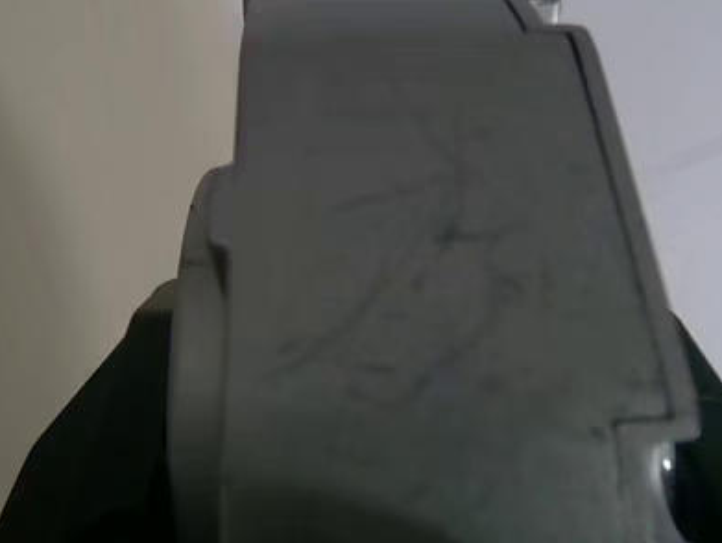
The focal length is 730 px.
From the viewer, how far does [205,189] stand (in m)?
0.069

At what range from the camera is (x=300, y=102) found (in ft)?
0.228

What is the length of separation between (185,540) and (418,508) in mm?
22

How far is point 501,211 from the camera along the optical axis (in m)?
0.064

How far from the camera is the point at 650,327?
62mm

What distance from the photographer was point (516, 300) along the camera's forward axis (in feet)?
0.201

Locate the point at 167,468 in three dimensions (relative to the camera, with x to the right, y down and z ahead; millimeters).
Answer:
(-17, 17, 64)

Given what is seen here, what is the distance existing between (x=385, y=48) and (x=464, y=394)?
0.120ft

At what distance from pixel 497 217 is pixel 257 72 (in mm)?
28

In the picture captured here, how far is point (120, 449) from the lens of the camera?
0.064 m

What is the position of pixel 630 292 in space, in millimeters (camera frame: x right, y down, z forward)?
(23, 2, 63)

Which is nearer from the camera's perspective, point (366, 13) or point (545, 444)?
point (545, 444)

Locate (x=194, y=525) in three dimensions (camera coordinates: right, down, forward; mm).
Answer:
(-15, 22, 64)

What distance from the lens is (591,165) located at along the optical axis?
0.222 ft

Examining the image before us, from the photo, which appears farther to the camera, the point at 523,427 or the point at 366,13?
the point at 366,13

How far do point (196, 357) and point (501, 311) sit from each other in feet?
0.086

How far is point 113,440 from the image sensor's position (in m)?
0.065

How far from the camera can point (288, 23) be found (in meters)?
0.079
